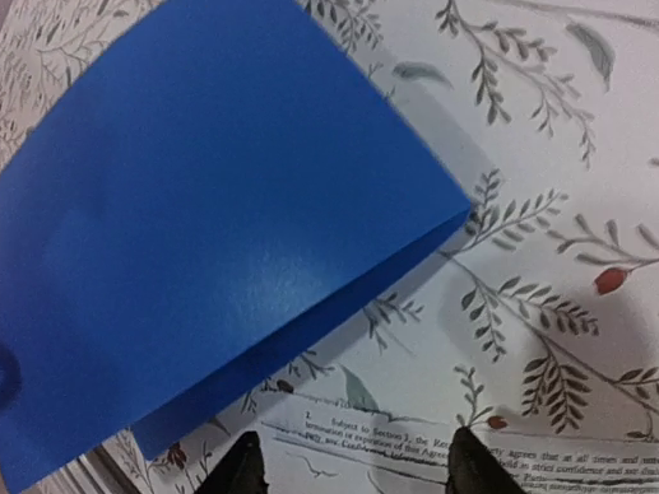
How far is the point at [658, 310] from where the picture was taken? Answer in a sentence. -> The point at [658, 310] has a depth from the camera of 10.8 cm.
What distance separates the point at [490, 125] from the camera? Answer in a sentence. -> The camera sees the point at [490, 125] at a depth of 13.7 cm.
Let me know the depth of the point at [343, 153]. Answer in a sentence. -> From where the picture was taken, the point at [343, 153] is about 13.2 cm away.
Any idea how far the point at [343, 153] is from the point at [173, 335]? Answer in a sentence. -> From the point at [343, 153] to the point at [173, 335] it is 7.7 cm.
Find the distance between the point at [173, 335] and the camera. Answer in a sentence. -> Looking through the camera, the point at [173, 335] is about 12.9 cm away.
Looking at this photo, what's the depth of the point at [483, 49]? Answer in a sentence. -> In this image, the depth of the point at [483, 49] is roughly 13.8 cm.
